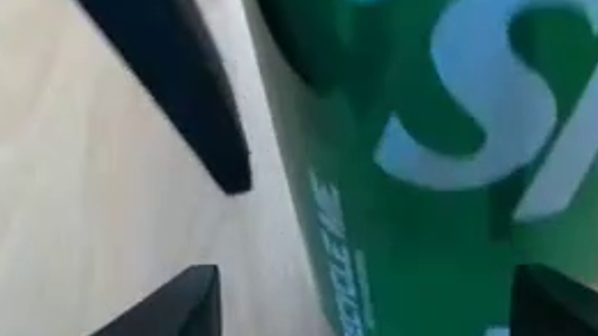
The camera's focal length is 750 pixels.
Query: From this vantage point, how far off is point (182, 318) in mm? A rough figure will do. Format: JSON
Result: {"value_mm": 86}
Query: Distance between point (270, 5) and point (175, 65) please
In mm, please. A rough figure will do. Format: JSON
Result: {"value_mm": 14}
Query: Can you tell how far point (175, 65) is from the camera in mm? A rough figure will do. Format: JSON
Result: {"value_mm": 91}
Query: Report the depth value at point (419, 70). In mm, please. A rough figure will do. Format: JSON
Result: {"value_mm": 87}
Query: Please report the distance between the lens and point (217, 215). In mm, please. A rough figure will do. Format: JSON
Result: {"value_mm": 201}
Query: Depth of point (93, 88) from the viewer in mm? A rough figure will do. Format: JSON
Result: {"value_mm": 249}
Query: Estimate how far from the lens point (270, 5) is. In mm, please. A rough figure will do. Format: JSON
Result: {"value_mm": 94}
